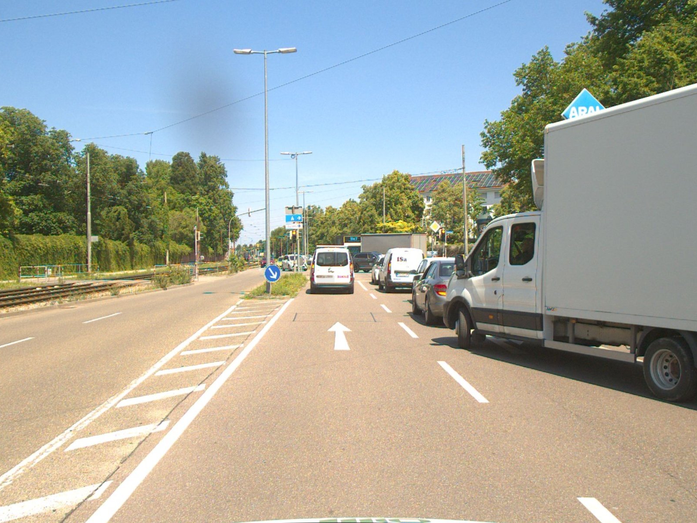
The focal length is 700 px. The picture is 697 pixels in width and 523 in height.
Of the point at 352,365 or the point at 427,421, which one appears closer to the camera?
the point at 427,421

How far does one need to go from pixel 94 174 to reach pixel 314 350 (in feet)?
192

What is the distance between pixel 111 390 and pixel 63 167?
62.1 meters

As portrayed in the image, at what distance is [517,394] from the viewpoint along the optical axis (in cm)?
799

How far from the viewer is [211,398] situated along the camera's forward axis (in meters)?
7.47

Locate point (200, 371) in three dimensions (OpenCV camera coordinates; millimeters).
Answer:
(-1947, 1383, 9212)

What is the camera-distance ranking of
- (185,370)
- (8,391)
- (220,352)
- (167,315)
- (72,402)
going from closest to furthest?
1. (72,402)
2. (8,391)
3. (185,370)
4. (220,352)
5. (167,315)

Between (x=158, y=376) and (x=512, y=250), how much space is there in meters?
5.58

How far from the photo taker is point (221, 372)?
913cm

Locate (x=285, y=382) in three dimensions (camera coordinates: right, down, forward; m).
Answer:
(-0.76, 1.40, 8.48)

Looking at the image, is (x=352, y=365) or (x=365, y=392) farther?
(x=352, y=365)

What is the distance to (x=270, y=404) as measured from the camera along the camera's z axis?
7215 mm

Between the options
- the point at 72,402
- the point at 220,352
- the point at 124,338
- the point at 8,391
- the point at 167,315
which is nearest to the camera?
the point at 72,402

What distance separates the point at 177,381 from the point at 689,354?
5.86 m

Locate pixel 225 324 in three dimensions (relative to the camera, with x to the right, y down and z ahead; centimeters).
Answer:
(-273, 133, 1558)

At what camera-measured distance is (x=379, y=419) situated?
655 centimetres

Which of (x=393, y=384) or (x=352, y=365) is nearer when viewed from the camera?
(x=393, y=384)

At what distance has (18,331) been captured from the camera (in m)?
15.2

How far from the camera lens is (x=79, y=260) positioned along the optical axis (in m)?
62.0

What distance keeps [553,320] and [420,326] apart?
553cm

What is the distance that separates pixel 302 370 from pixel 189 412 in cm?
286

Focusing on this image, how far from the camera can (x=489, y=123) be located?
214 ft

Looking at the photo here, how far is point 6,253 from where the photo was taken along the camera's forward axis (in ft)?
155
